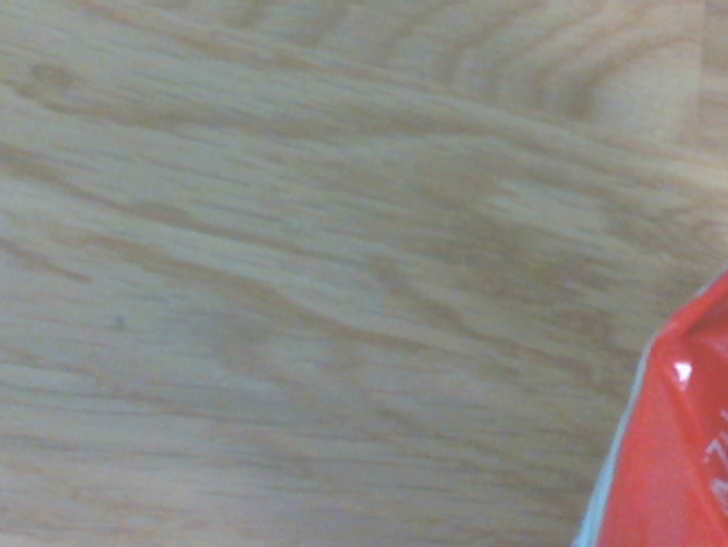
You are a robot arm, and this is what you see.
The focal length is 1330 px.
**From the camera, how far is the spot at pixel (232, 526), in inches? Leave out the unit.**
8.0

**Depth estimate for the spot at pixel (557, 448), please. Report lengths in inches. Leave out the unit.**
8.7

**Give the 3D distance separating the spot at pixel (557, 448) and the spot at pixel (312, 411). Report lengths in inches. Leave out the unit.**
1.6

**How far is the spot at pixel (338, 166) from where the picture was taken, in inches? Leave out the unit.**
8.9

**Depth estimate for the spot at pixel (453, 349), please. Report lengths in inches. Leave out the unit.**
8.7

